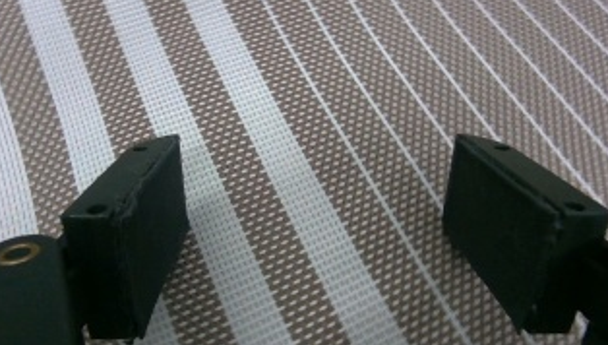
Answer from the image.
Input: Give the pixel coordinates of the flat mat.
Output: <308, 115>
